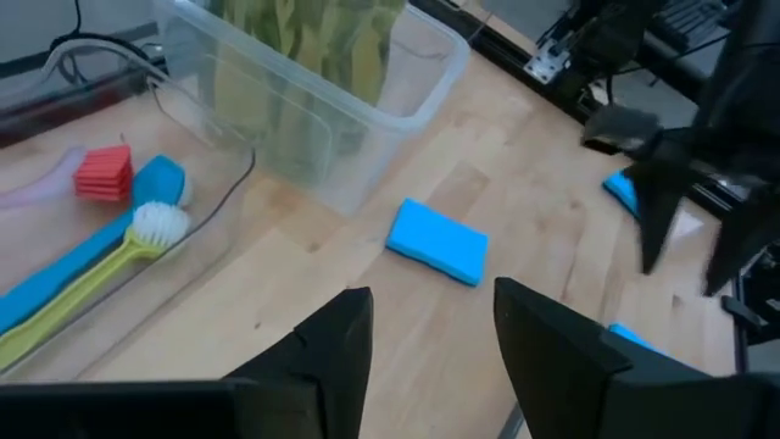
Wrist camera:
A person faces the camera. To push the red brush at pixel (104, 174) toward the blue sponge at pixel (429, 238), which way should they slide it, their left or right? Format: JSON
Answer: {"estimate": "left"}
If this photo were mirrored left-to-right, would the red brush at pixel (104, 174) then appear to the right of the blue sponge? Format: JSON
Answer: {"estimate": "yes"}
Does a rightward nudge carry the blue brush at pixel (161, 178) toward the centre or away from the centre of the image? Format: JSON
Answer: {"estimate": "toward the centre"}
